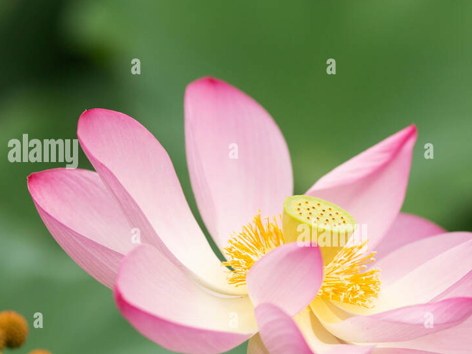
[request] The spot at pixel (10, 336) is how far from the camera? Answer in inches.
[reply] 16.4 inches
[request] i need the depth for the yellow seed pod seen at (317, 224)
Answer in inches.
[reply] 18.8 inches
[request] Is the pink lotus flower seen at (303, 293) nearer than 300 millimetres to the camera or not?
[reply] no
